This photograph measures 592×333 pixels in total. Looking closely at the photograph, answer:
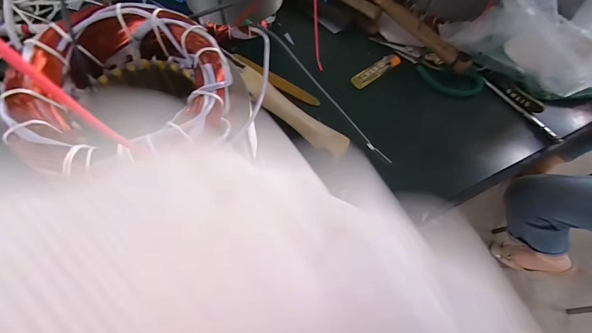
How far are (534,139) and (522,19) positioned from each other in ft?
0.545

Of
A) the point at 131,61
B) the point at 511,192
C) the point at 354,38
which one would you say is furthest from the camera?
the point at 511,192

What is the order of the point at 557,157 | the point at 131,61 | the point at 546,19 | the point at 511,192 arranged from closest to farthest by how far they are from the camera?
the point at 131,61, the point at 546,19, the point at 511,192, the point at 557,157

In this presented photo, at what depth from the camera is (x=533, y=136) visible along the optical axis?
39.1 centimetres

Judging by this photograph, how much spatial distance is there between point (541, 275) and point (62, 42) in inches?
59.86

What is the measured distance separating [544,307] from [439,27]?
4.452 ft

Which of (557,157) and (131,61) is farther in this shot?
(557,157)

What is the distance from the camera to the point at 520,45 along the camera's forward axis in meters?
0.351

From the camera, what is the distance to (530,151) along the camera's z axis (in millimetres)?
386

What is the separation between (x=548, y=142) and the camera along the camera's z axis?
1.288 ft

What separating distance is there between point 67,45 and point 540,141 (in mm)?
553

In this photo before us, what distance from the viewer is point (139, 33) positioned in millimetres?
203

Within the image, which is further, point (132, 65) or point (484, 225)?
point (484, 225)

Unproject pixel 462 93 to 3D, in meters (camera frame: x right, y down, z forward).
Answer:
(0.260, -0.113, 0.421)

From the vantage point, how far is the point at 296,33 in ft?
1.541

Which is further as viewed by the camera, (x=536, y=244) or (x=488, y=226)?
(x=488, y=226)

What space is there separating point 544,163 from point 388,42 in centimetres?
132.6

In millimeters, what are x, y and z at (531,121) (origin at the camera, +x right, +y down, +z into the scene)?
(350, -67, 402)

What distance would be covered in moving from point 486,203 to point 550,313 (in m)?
0.497

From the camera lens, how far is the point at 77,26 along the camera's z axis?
0.597 ft

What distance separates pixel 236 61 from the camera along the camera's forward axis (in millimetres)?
391

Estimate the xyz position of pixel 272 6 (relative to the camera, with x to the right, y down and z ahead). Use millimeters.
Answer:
(-36, -251, 424)

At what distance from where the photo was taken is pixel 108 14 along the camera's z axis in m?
0.189
